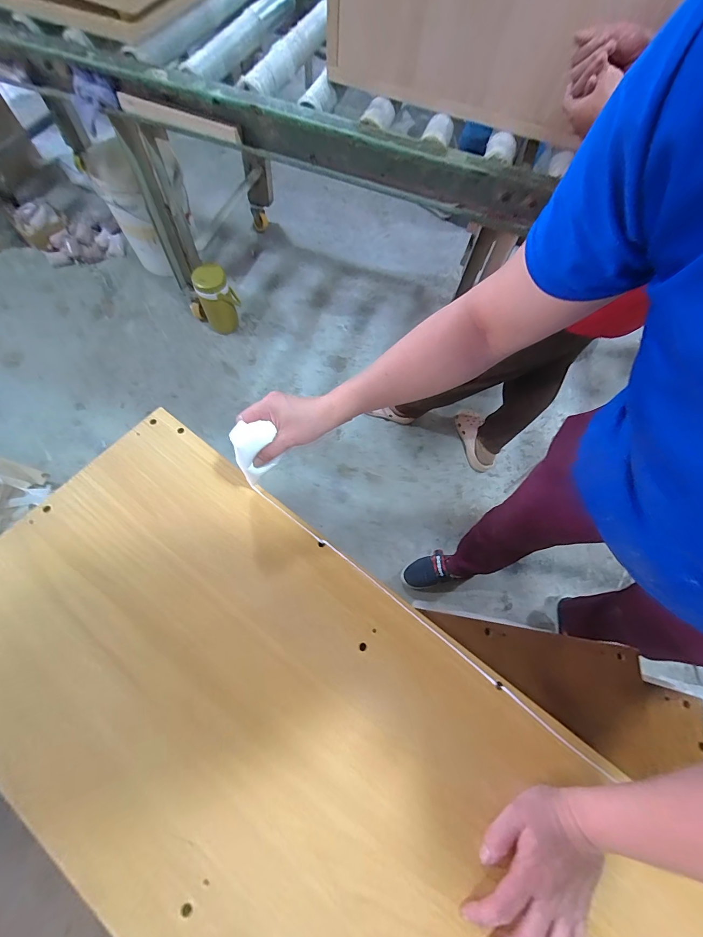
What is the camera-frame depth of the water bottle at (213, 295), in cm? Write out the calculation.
Opposite edges: (203, 264), (232, 333)
True span parallel to the image plane: about 29.5 cm
Apparent span = sqrt((232 - 203)^2 + (333 - 264)^2) = 75 px
Focal length: about 350 px
Distance = focal length * true span / apparent span = 350 * 29.5 / 75 = 137.7 cm
